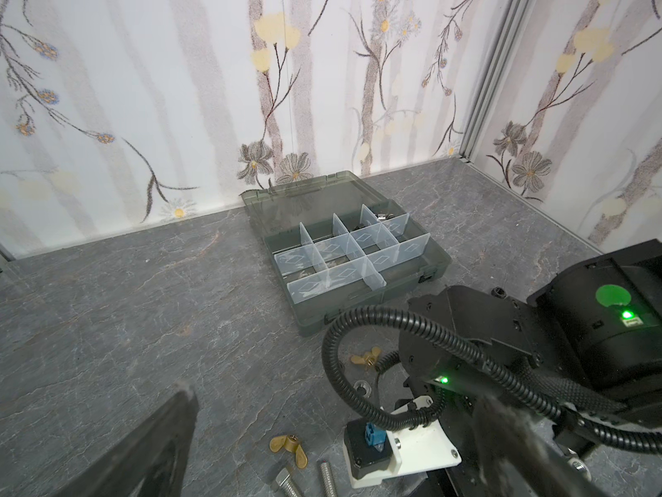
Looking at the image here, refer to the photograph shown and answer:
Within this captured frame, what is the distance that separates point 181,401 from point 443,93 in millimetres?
916

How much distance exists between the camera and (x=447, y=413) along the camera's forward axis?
23.4 centimetres

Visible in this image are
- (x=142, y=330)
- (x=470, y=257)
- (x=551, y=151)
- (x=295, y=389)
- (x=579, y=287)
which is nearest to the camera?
(x=579, y=287)

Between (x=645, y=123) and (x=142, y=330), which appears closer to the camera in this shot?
(x=142, y=330)

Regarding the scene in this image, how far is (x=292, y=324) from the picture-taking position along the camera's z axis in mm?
455

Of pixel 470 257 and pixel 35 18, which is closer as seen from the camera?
pixel 35 18

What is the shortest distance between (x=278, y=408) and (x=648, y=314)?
1.204ft

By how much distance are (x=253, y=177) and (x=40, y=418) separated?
0.517 meters

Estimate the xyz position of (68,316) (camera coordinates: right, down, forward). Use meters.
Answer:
(-0.419, 0.101, 0.450)

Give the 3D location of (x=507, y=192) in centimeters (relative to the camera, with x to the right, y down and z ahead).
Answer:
(48.5, -14.4, 75.7)

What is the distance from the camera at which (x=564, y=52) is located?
2.111 feet

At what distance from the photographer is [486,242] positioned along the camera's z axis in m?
0.611

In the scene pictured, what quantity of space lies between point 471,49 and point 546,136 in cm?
29.7

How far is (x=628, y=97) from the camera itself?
0.570 meters

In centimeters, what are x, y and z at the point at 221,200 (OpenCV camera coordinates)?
(-26.5, -11.0, 67.7)

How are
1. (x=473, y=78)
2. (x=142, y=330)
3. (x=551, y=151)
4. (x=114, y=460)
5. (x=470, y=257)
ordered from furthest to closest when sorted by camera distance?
(x=473, y=78) → (x=551, y=151) → (x=470, y=257) → (x=142, y=330) → (x=114, y=460)

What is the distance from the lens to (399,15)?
2.001 ft

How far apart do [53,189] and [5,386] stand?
12.49 inches

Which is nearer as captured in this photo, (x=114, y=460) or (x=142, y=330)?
(x=114, y=460)

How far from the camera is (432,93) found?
2.532ft

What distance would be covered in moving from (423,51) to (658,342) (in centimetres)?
74.2

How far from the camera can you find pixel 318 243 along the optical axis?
50.9cm

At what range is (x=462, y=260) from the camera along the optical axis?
1.871 feet
